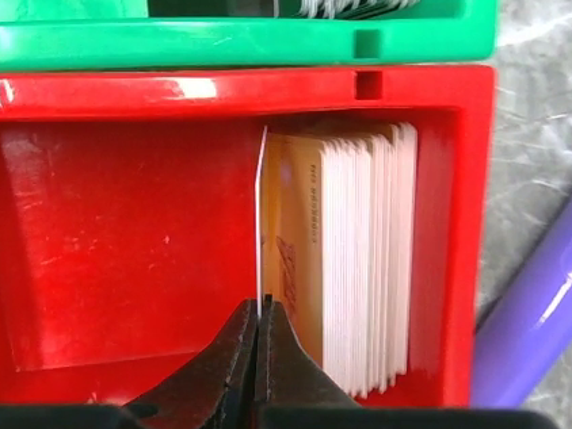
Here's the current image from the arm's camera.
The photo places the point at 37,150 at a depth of 19.2 centimeters.
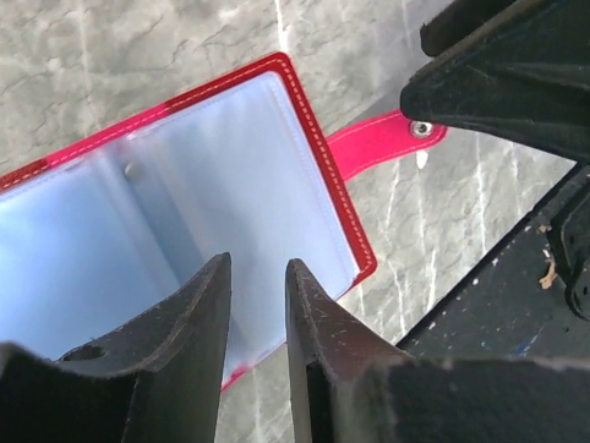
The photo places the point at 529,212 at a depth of 31.1 centimeters.
